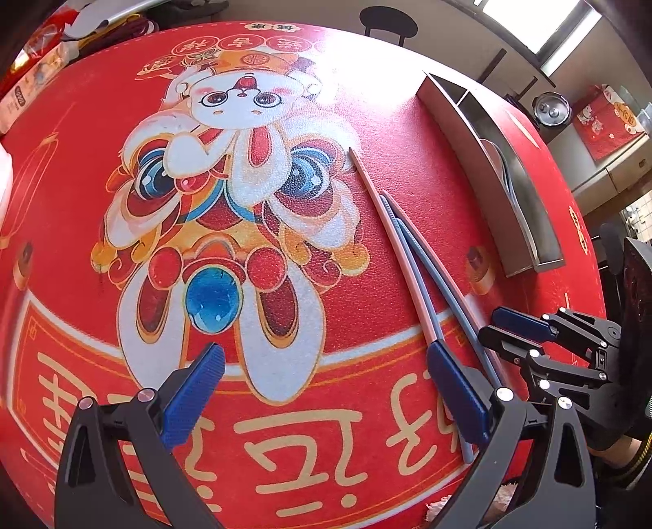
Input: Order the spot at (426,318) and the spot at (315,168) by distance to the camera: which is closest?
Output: spot at (426,318)
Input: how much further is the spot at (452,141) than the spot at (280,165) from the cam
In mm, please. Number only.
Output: 59
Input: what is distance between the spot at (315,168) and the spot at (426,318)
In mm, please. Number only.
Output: 134
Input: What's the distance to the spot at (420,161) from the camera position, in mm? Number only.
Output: 212
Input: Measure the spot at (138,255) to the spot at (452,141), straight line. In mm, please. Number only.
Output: 317
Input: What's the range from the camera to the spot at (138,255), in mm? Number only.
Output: 129
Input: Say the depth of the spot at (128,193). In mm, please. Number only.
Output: 138
